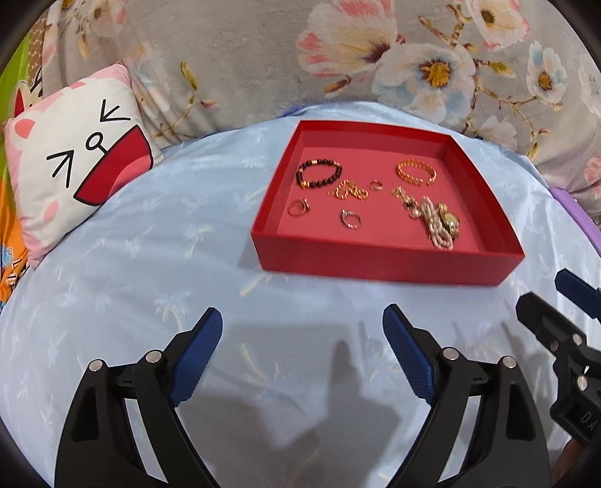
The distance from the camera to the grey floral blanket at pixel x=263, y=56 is 311mm.
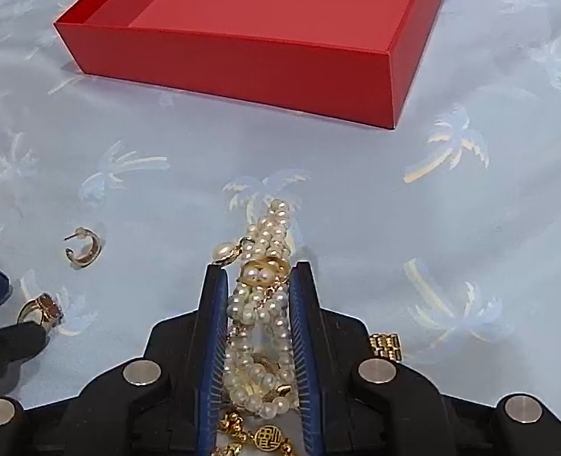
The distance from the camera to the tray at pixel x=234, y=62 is 244mm.
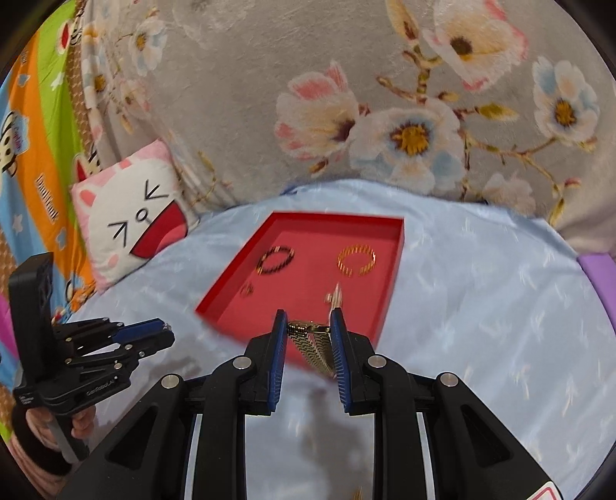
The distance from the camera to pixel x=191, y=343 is 318mm.
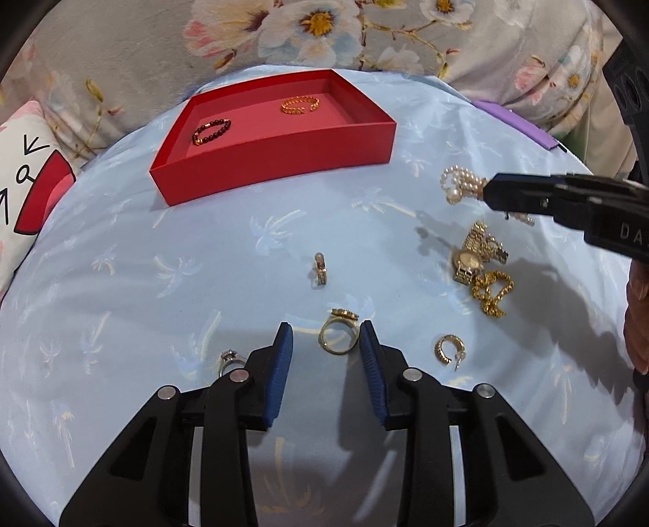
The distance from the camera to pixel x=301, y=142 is 203mm.
